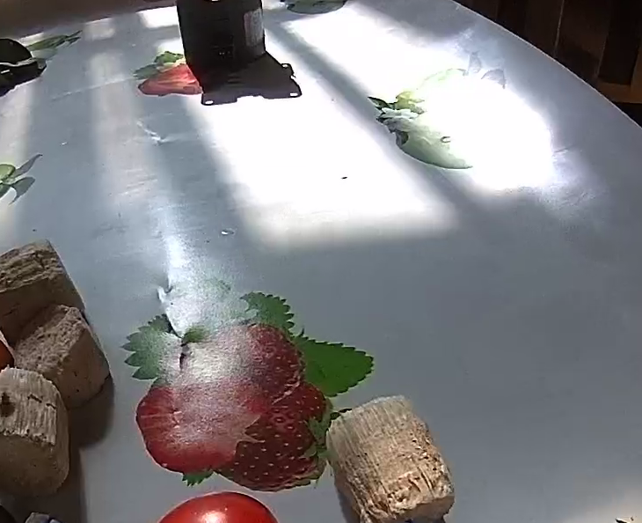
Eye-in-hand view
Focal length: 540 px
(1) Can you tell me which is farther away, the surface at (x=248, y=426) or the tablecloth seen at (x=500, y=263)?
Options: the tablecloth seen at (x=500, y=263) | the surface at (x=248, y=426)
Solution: the tablecloth seen at (x=500, y=263)
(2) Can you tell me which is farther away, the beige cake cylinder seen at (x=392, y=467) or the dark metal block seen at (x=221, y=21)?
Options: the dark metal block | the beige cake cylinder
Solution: the dark metal block
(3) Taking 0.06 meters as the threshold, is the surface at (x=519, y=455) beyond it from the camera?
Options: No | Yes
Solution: Yes
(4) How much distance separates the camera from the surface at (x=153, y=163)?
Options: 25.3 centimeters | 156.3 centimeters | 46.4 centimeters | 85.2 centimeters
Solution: 25.3 centimeters
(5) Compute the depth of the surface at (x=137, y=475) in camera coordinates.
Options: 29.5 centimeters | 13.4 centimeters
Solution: 13.4 centimeters
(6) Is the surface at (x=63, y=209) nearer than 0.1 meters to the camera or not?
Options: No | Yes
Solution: No
